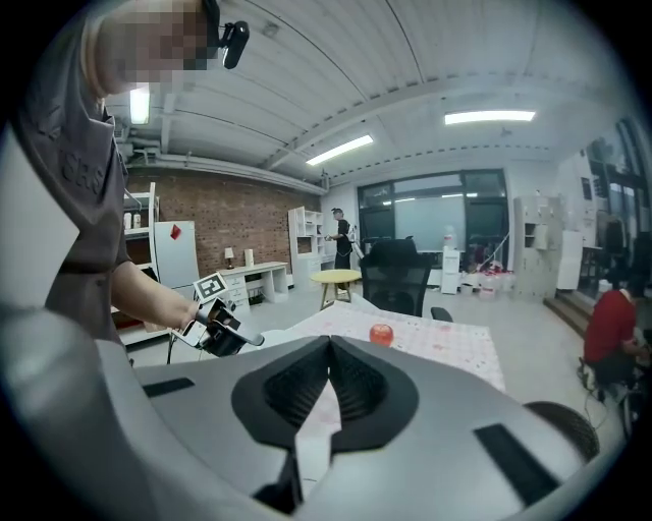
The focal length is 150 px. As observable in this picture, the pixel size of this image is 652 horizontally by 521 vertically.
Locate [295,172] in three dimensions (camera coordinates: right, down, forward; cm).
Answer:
(-83.1, -226.2, 352.5)

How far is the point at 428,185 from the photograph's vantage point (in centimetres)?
296.5

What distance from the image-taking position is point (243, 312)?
7.871 feet

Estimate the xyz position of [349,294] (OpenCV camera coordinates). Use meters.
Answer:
(0.264, 0.411, 1.889)

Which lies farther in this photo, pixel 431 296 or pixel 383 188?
pixel 383 188

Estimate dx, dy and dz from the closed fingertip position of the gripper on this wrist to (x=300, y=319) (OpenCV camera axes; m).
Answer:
(-0.431, 0.819, 2.134)

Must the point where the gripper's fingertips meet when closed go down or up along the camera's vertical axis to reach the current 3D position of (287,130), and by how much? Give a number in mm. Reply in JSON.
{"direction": "up", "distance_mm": 2132}

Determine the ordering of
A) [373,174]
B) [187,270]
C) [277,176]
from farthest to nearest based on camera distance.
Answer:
[373,174]
[277,176]
[187,270]

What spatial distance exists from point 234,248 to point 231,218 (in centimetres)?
59.3

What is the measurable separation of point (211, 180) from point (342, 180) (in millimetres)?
3178

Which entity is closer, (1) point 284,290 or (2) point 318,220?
(1) point 284,290

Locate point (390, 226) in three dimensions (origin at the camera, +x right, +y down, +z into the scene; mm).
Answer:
(1570, -902, 3703)

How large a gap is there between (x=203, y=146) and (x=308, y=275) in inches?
128.26

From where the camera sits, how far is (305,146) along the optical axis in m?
2.18

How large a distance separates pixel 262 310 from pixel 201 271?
50.67 inches

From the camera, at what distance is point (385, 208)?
12.132ft

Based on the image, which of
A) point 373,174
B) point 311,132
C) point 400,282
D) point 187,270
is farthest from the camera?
point 373,174

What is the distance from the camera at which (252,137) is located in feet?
6.48

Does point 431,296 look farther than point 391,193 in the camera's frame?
No

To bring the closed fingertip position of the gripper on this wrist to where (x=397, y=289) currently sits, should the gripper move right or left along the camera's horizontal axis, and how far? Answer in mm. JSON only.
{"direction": "right", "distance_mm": 503}

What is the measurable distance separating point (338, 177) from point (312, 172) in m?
0.81

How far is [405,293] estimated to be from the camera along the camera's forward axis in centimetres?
101.1

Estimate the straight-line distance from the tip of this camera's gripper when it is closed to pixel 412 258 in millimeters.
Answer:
1065

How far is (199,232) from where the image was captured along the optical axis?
215.3 centimetres

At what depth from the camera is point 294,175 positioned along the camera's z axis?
370.2 centimetres

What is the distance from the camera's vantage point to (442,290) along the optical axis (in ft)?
8.67

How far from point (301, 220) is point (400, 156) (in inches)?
105.59
